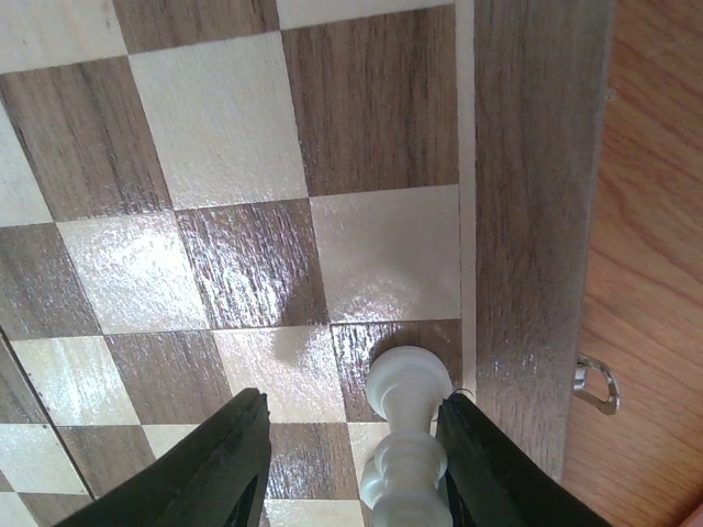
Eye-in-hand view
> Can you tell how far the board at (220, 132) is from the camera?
8.4 centimeters
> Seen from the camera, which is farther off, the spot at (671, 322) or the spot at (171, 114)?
The spot at (671, 322)
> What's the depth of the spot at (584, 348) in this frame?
12.3 centimeters
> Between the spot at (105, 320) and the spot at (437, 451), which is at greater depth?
The spot at (105, 320)
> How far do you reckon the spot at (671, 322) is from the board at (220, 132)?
12.5 centimeters
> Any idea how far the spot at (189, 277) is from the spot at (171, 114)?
3.6 centimeters
